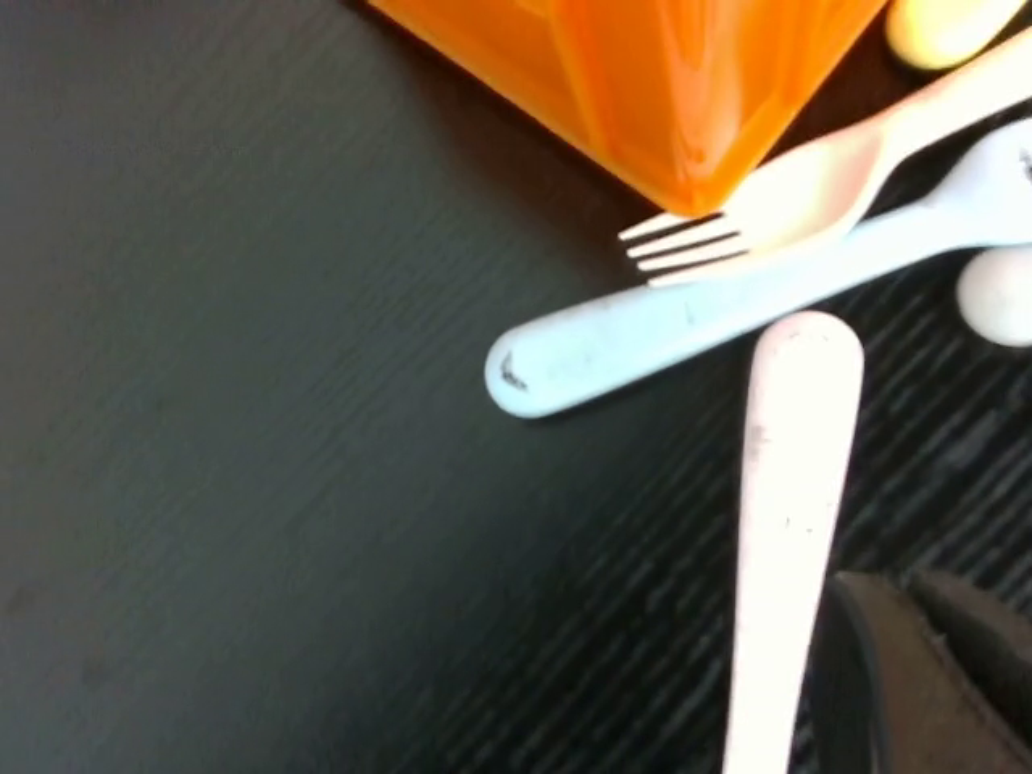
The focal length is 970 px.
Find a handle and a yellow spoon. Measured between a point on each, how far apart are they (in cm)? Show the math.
Handle: pixel (808, 362), depth ≈ 22.0 cm
Yellow spoon: pixel (932, 33), depth ≈ 22.3 cm
Gap in the image plane ≈ 8.1 cm
Depth gap = 22.3 − 22.0 = 0.3 cm
Distance = √(gap in the image plane² + depth gap²) = √(8.1² + 0.3²) = 8.1 cm
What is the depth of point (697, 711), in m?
0.218
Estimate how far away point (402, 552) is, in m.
0.240
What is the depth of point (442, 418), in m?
0.244
